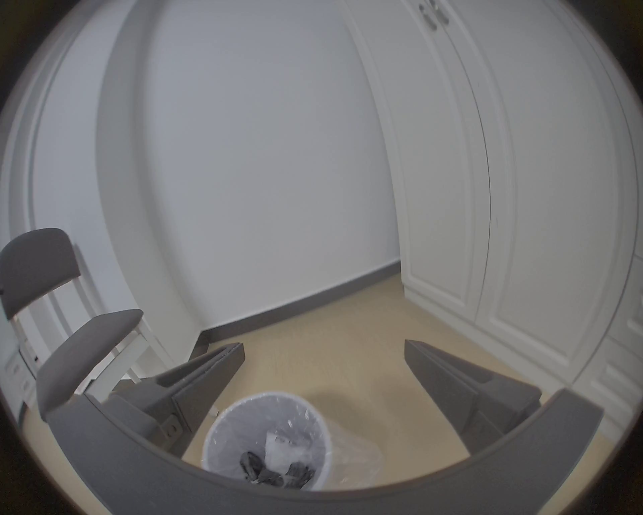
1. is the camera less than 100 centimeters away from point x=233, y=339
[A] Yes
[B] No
A
